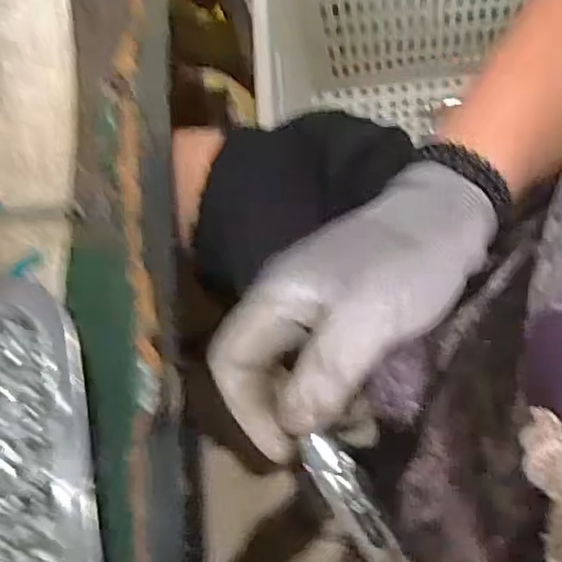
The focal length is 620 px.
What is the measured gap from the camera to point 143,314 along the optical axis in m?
0.320

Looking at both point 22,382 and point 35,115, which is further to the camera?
point 35,115

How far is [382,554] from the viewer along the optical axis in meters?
0.229

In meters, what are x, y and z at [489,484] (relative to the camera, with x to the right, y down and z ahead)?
(0.110, 0.108, 0.303)

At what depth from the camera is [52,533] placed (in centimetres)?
27.1

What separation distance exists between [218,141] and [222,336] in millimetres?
224

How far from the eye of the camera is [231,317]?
0.263 metres

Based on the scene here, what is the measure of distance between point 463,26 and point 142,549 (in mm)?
844

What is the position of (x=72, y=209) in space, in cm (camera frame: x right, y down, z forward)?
(-10.0, -3.3, 33.5)

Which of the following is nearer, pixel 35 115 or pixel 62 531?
pixel 62 531

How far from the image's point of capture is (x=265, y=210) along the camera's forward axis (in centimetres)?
61.0

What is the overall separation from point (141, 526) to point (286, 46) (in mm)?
787

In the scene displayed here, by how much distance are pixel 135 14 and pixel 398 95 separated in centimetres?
66.9

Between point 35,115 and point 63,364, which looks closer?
point 63,364

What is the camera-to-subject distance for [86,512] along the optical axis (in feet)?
0.885

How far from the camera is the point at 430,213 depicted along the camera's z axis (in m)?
0.261

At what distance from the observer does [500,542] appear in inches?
11.41

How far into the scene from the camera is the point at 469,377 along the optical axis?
350 millimetres

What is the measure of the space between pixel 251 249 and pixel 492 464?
35.5cm

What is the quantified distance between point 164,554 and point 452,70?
2.841ft

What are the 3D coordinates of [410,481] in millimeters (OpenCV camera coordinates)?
(92, 144, 417)
